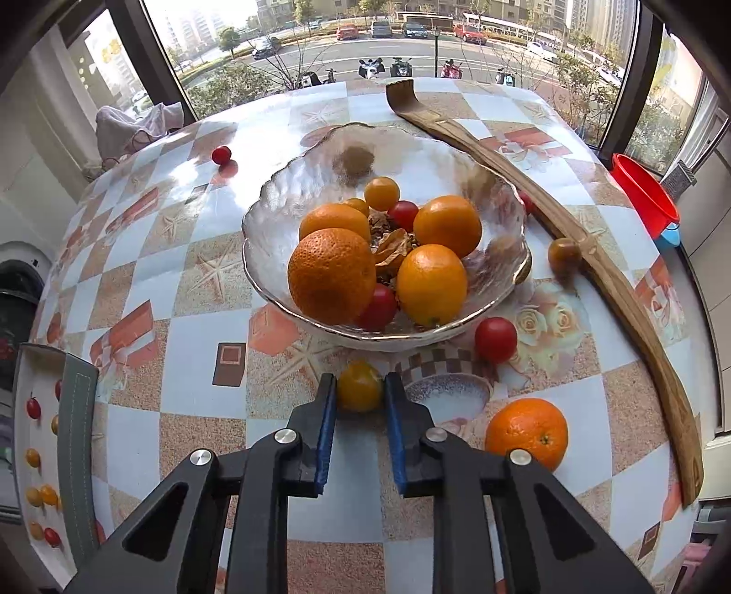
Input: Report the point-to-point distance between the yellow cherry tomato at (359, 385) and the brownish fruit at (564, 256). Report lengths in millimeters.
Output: About 136 millimetres.
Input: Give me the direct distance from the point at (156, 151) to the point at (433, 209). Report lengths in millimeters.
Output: 408 millimetres or so.
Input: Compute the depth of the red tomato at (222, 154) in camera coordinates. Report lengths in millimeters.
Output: Roughly 221 millimetres from the viewpoint.
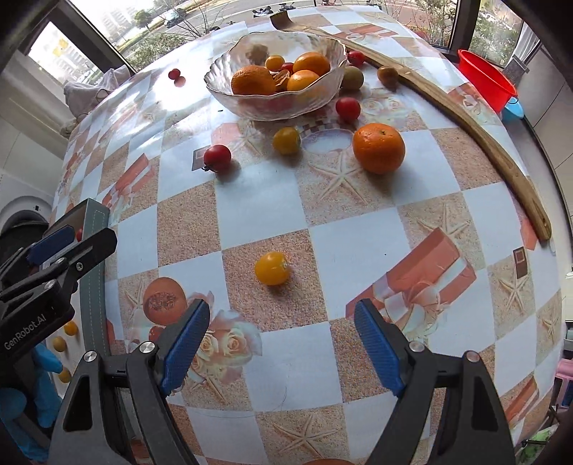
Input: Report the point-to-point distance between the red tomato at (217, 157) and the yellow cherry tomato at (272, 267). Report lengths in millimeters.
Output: About 100 millimetres.
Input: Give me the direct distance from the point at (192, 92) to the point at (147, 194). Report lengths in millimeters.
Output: 152 millimetres or so.
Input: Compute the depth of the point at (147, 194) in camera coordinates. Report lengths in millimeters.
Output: Roughly 196 millimetres from the viewpoint.
